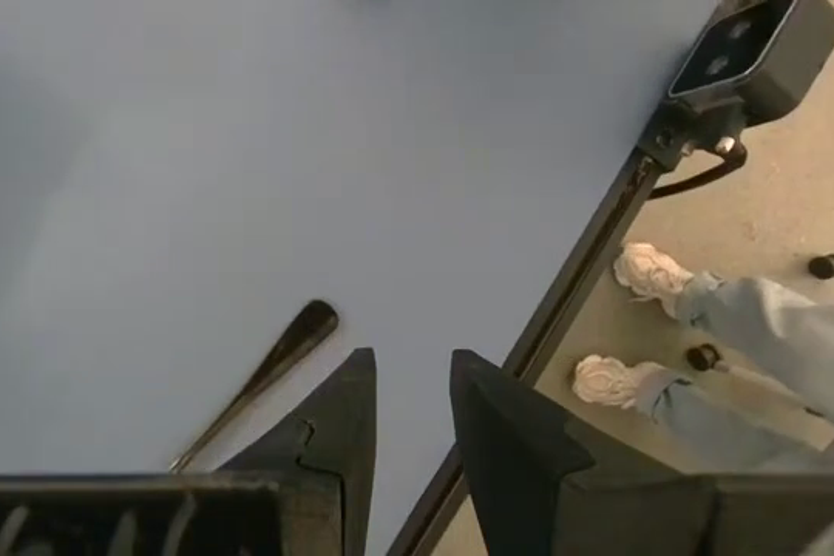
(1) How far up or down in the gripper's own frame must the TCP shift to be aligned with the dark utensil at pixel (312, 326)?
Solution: For the arm to point straight at the dark utensil at pixel (312, 326), its up/down shift in gripper coordinates is 4.0cm down.
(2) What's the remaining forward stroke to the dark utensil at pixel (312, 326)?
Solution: Along the tool axis, the dark utensil at pixel (312, 326) sits beyond the tool tip by 10.8cm.
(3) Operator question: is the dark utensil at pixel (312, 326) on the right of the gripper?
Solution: No
